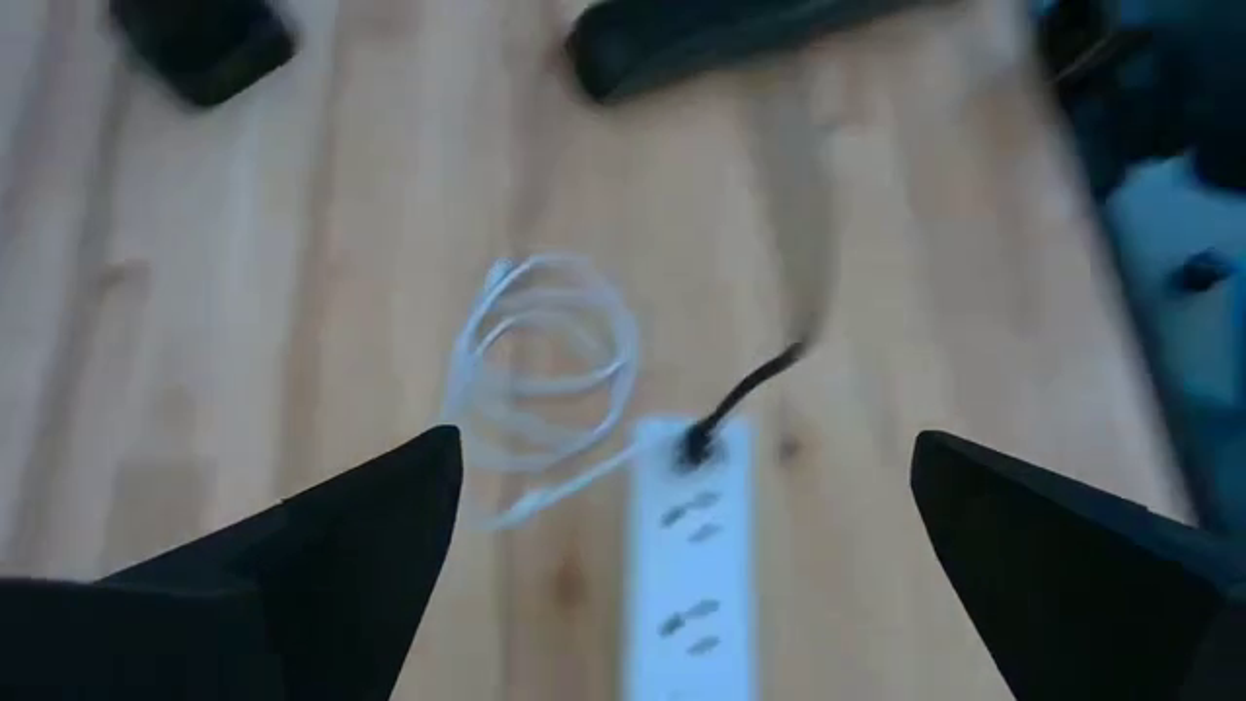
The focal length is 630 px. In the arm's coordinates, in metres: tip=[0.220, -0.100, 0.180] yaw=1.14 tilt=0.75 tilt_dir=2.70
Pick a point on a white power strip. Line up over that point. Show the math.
White power strip: pixel (690, 573)
Spot straight below the gripper: (647, 563)
Gap right in the picture ≈ 0.020 m
Gap up in the picture ≈ -0.004 m
Picture right, in the arm's axes = (cos(yaw), sin(yaw)) = (cos(1.14), sin(1.14)) = (0.418, 0.909)
Picture up, in the arm's axes = (-sin(yaw), cos(yaw)) = (-0.909, 0.418)
Move = gap right × picture right + gap up × picture up = 0.020 × (0.418, 0.909) + (-0.004) × (-0.909, 0.418) = (0.012, 0.017) m
New position = tip + move = (0.220, -0.100) + (0.012, 0.017) = (0.232, -0.083) m
Length of the move = √(0.012² + 0.017²) = 0.021 m
Lined up before moving (within 0.02 m)? 0.021 ≥ 0.02, so no
